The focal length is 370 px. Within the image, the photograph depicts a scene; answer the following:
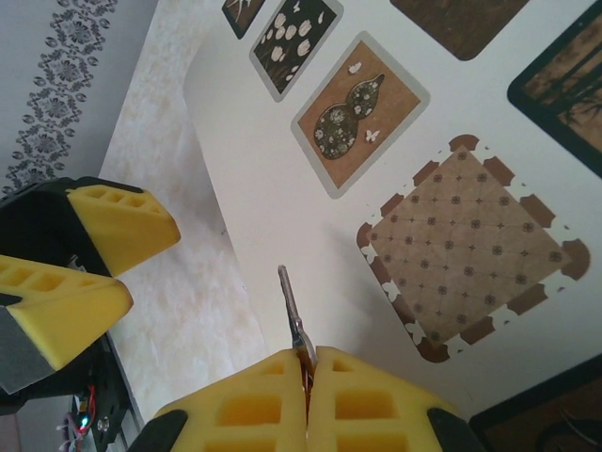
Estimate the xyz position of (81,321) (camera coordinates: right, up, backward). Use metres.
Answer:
(-0.089, -0.037, -0.148)

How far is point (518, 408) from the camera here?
0.229 ft

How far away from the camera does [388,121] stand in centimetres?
10.1

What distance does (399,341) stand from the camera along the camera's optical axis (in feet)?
0.292

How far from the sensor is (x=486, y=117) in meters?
0.082

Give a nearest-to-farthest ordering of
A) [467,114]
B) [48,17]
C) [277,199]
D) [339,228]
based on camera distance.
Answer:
[467,114] < [339,228] < [277,199] < [48,17]

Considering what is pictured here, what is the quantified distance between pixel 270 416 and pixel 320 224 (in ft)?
0.188

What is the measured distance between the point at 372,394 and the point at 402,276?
0.100ft

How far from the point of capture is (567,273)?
6.7cm

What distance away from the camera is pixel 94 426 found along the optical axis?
1.276ft

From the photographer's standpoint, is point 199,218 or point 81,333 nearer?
point 81,333

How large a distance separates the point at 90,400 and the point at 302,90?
42.4cm

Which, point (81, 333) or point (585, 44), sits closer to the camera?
point (585, 44)

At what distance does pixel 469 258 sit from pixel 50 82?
675 millimetres

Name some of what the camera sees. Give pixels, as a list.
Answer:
- thin grey key (292, 306)

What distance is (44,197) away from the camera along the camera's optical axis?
0.665 ft

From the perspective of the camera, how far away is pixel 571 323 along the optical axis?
66mm

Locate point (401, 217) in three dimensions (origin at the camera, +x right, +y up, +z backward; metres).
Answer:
(0.025, 0.003, -0.094)
